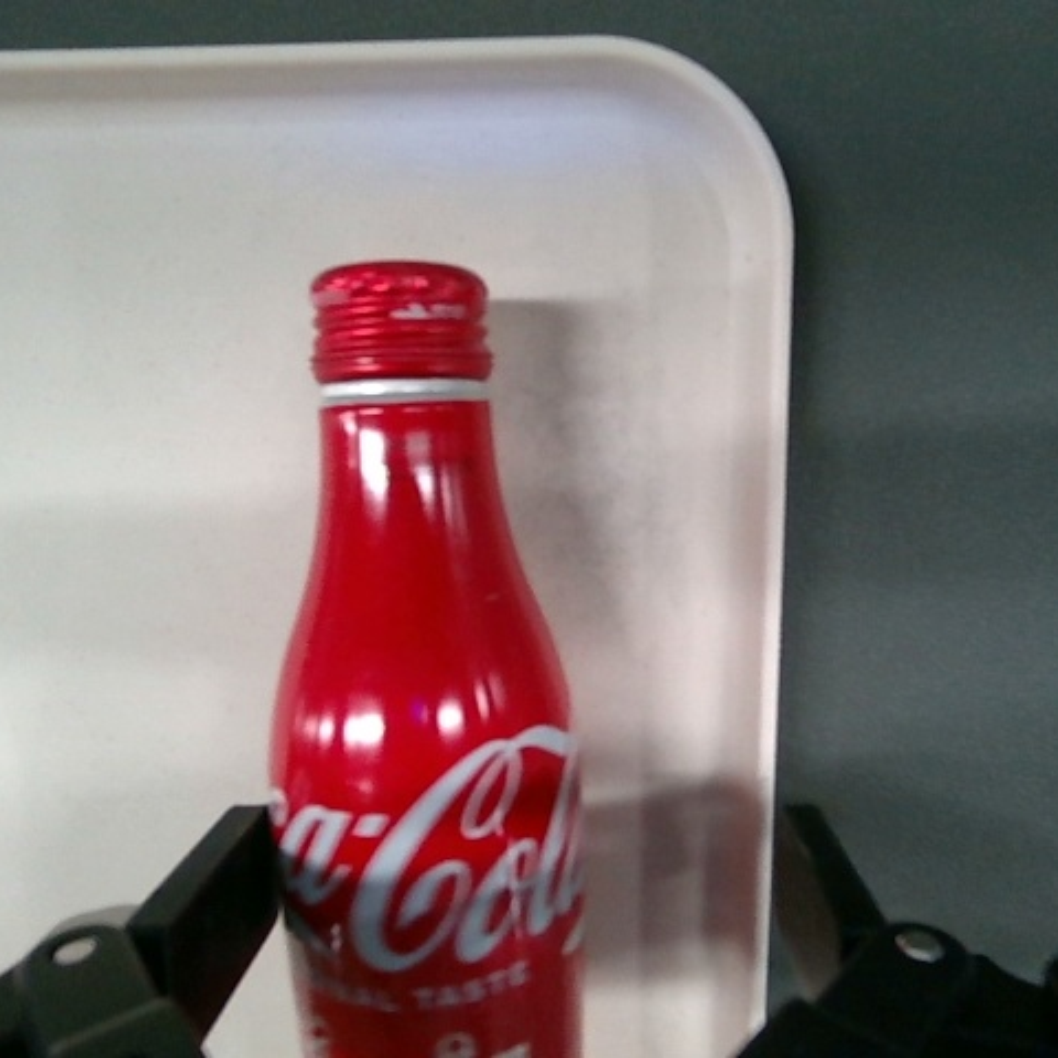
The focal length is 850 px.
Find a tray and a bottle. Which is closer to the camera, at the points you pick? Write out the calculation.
Tray: at (98, 232), depth ≈ 16.7 cm
Bottle: at (424, 761), depth ≈ 12.2 cm
Compare the depths: 12.2 < 16.7
Answer: bottle
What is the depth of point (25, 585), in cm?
17.6
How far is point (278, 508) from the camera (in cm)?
17.2
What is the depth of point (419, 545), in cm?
12.7
